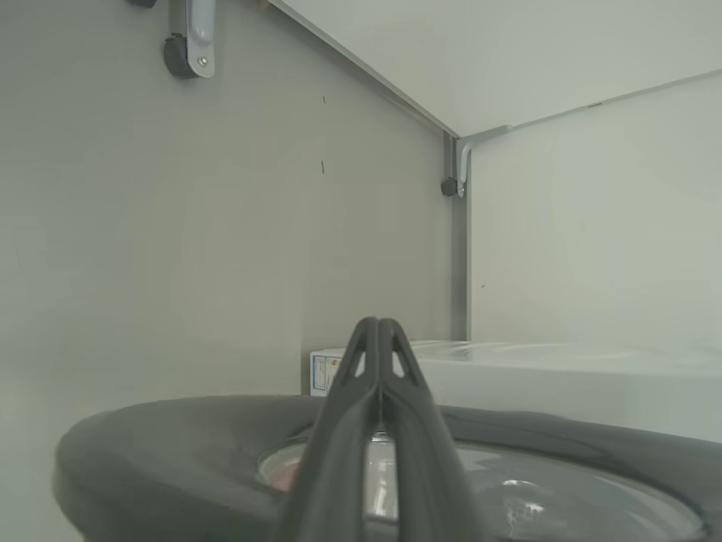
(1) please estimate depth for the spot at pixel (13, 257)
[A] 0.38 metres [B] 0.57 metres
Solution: A
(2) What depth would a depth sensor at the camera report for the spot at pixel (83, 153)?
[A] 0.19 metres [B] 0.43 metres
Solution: B
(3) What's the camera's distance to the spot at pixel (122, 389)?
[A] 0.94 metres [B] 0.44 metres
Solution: B
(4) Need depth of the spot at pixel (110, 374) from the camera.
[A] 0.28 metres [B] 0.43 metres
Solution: B
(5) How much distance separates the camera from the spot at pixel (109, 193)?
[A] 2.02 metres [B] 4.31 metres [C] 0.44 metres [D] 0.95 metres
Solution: C
